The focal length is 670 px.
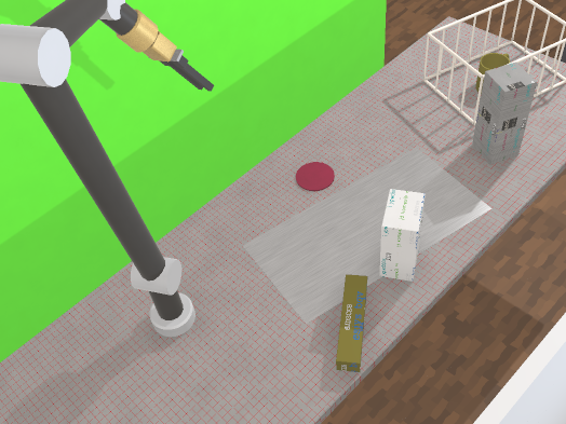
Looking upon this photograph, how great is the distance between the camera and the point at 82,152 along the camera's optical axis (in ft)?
2.861

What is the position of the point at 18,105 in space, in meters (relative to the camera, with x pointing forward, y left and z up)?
(1.299, 0.522, 0.211)

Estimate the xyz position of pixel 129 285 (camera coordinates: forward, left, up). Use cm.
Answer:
(138.4, 32.3, -15.4)

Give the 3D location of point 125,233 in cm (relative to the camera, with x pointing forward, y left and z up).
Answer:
(103.9, 24.7, -3.4)

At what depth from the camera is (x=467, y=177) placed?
1499 millimetres

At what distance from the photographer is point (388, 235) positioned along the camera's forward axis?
1.241 meters

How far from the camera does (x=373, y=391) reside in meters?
1.843

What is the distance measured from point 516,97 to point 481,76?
0.451 feet

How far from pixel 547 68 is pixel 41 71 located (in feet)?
4.500

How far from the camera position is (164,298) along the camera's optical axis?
1222 mm

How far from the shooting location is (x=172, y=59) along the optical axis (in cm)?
119.7

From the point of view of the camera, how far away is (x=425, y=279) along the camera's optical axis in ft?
4.369

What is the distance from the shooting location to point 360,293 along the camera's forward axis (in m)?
1.280

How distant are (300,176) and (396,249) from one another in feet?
1.179

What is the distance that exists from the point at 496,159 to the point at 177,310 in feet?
2.573

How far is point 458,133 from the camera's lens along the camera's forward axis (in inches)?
62.69

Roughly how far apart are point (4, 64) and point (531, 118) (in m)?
1.255
